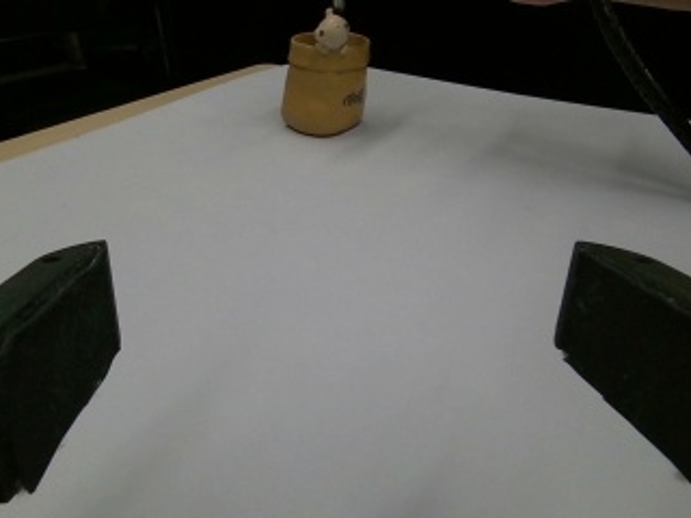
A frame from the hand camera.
Question: The surface at 322,251 and the surface at 551,214: distance? No need to be exact. Don't use digits.
Answer: seventeen centimetres

Question: How far is it from the surface at 199,437 over to the surface at 452,104? No need to be exact. Don't use digits.
Answer: forty-eight centimetres

Question: Find the cup and give the pixel. Don't guess: give "missing" if it isn't shown.
Answer: 329,89

